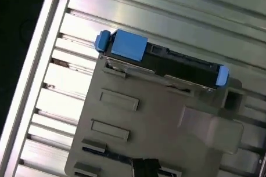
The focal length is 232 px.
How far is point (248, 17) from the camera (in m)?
0.351
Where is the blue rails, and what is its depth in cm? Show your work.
Location: (129, 45)
Edges: (156, 74), (166, 48)
Apparent span = sqrt((166 - 156)^2 + (74 - 48)^2) = 28 px
Real span ≈ 2.3 cm
Distance = focal length * real span / apparent span = 232 * 2.3 / 28 = 19.1 cm
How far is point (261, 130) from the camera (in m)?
0.347
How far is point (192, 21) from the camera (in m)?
0.352
